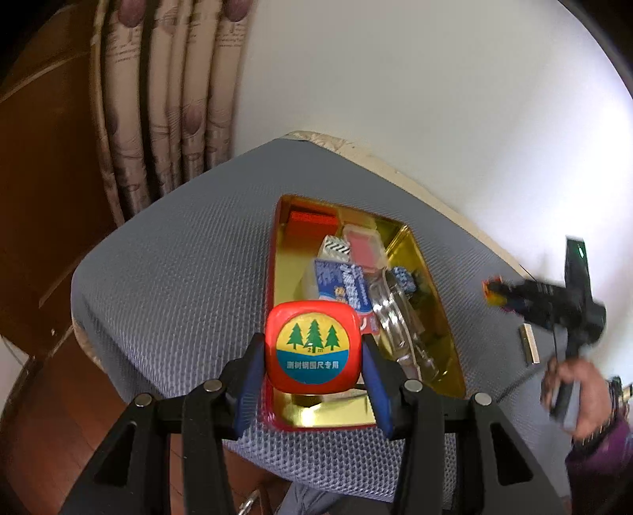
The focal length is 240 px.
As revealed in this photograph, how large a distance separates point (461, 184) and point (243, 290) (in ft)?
1.792

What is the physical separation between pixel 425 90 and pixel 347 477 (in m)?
0.654

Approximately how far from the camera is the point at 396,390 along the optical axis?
74mm

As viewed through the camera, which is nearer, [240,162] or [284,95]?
[240,162]

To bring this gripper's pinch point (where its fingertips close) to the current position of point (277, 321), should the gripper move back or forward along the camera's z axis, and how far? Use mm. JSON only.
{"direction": "back", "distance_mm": 23}

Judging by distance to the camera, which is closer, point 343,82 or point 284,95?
point 343,82

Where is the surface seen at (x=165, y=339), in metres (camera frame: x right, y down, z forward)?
(-0.136, 0.062, 0.189)

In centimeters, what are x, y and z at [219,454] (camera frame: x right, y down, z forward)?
(-2.4, 4.8, 4.7)

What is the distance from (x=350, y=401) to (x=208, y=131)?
0.760m

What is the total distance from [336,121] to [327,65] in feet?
0.506

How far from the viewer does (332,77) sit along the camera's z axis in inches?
17.47

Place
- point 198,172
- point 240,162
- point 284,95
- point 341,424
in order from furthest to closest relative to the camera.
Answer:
point 198,172 > point 284,95 > point 240,162 > point 341,424

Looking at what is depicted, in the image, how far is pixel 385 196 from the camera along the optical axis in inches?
17.59

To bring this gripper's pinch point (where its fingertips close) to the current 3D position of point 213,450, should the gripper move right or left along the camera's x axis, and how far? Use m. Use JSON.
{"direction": "left", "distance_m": 0.026}

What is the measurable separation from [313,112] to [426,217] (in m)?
0.387

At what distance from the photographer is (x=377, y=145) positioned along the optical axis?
0.524 meters

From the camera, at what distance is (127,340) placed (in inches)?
6.91

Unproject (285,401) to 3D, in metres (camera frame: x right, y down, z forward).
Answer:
(-0.024, 0.113, 0.191)

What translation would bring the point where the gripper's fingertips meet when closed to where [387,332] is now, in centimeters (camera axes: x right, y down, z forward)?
(6.9, 2.1, 8.1)

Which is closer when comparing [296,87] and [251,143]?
[296,87]

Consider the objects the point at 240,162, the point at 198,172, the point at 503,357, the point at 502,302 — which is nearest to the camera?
the point at 502,302

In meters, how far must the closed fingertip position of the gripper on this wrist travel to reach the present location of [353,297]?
0.097

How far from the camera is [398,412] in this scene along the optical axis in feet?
0.215

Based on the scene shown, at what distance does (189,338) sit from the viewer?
19.7 centimetres

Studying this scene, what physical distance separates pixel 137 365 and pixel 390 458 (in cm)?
25.1

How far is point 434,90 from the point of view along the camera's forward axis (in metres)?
0.365

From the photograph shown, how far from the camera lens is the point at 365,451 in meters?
0.172
